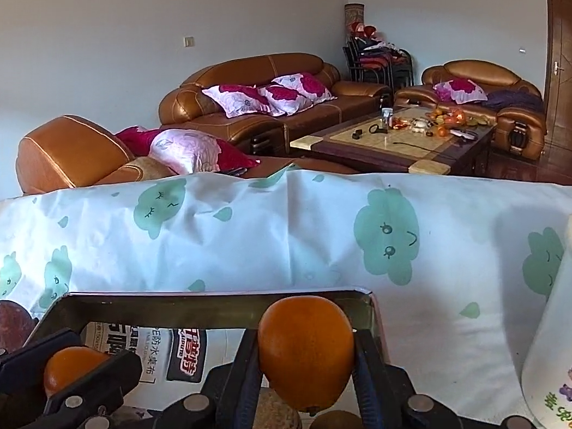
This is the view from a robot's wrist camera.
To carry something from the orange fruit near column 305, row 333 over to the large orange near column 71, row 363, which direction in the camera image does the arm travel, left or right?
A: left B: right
A
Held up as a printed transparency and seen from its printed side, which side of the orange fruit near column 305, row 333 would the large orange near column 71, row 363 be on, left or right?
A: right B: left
B
